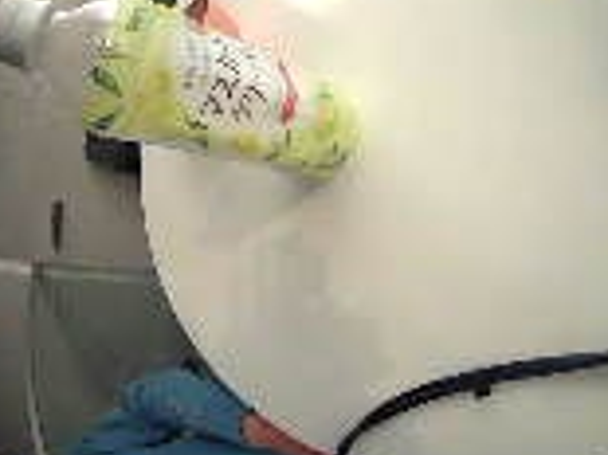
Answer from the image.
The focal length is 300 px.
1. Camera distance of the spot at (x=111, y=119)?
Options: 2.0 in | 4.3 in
4.3 in
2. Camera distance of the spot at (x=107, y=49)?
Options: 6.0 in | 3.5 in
3.5 in
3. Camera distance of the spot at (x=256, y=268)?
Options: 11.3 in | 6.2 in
11.3 in
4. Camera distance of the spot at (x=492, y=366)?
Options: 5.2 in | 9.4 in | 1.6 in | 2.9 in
5.2 in
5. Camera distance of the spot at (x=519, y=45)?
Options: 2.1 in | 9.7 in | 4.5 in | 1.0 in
4.5 in
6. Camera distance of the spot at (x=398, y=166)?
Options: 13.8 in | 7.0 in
7.0 in
